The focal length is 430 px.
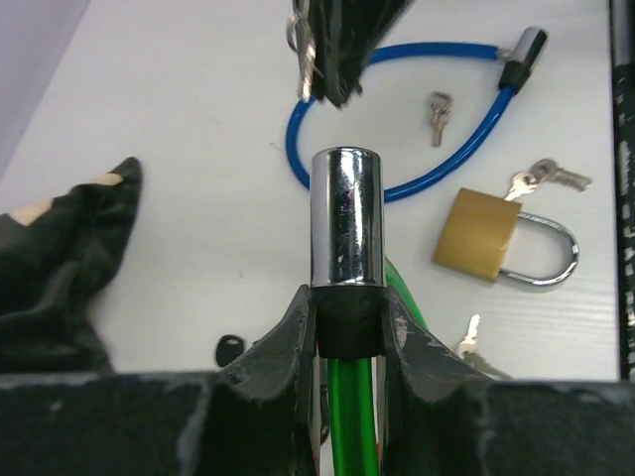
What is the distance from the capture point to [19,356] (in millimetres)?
342

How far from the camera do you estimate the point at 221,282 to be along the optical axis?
1.344 feet

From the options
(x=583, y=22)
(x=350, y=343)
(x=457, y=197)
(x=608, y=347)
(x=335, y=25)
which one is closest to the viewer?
(x=350, y=343)

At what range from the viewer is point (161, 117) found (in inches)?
20.83

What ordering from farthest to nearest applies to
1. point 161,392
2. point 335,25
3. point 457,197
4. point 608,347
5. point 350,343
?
point 457,197 → point 608,347 → point 335,25 → point 350,343 → point 161,392

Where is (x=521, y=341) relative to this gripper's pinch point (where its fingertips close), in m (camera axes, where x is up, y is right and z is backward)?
(-0.056, 0.135, -0.148)

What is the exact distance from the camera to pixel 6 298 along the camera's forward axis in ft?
1.182

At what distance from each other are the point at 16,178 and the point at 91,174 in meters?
0.125

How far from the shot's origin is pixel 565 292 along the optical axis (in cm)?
29.7

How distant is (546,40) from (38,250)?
0.483 m

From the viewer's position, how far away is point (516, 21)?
15.68 inches

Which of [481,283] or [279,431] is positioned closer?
[279,431]

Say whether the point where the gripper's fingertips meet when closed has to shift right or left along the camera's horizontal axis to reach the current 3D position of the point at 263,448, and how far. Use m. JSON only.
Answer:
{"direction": "left", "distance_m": 0.020}

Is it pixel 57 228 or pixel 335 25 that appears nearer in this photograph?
pixel 335 25

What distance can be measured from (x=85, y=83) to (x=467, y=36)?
1.649 ft

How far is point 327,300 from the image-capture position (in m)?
0.114

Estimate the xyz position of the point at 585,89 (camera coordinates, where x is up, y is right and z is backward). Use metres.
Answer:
(0.128, 0.232, -0.347)

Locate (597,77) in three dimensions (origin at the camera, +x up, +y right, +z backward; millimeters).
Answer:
(139, 243, -347)

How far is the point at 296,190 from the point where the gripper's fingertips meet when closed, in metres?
0.278

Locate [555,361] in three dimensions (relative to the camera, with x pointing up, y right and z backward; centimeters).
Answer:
(-8.7, 16.6, -28.4)

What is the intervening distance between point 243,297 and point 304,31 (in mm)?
274

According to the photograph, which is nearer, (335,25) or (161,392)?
(161,392)

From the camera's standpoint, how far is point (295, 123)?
0.441 m

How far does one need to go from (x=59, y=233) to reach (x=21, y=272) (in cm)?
5.1

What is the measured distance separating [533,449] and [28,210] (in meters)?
0.476

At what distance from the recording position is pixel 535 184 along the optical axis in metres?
0.332

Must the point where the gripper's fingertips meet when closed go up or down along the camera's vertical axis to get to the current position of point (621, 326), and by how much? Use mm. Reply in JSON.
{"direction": "down", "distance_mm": 43}
